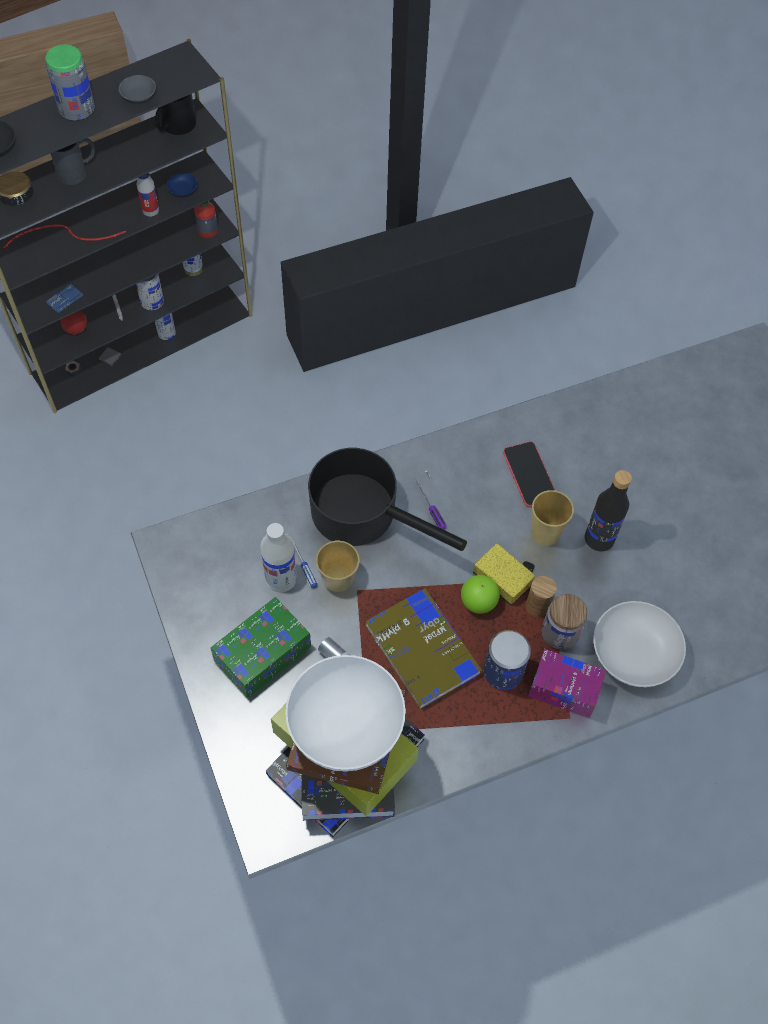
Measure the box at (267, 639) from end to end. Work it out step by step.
Real size ≈ 16.0 cm
Endpoints: (226, 674), (295, 618)
Size in the image = sqrt((295 - 226)^2 + (674 - 618)^2) = 89 px
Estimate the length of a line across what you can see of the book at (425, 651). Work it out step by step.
Real size ≈ 19.4 cm
Endpoints: (395, 605), (451, 690)
Size in the image = sqrt((451 - 395)^2 + (690 - 605)^2) = 102 px
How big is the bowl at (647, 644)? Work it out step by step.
Real size ≈ 16.6 cm
Endpoints: (594, 644), (685, 644)
Size in the image = 685 - 594 = 91 px
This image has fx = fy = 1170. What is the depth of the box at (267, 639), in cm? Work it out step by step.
Depth = focal length * real size / size in the image = 1170 * 16.0 / 89 = 210.3 cm
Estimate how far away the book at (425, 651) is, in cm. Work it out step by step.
Depth = focal length * real size / size in the image = 1170 * 19.4 / 102 = 222.5 cm
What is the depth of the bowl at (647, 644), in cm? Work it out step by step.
Depth = focal length * real size / size in the image = 1170 * 16.6 / 91 = 213.4 cm
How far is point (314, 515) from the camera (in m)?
2.26
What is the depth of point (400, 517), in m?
2.21
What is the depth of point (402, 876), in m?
2.74
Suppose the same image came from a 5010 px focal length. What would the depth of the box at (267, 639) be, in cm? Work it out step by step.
Depth = focal length * real size / size in the image = 5010 * 16.0 / 89 = 900.7 cm
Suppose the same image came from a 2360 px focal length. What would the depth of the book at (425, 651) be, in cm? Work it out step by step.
Depth = focal length * real size / size in the image = 2360 * 19.4 / 102 = 448.9 cm
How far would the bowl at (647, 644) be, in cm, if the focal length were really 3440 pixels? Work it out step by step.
Depth = focal length * real size / size in the image = 3440 * 16.6 / 91 = 627.5 cm
